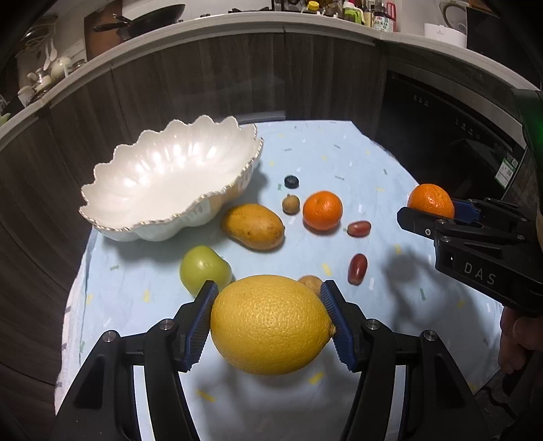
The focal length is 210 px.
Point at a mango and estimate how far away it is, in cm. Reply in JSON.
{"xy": [253, 227], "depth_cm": 21.1}
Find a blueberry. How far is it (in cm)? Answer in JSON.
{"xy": [291, 181], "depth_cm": 29.3}
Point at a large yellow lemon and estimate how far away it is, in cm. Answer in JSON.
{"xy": [272, 323], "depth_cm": 7.3}
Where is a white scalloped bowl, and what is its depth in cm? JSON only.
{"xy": [217, 203], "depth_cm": 20.7}
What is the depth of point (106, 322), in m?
0.16
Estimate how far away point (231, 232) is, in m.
0.23
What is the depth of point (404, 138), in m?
0.60
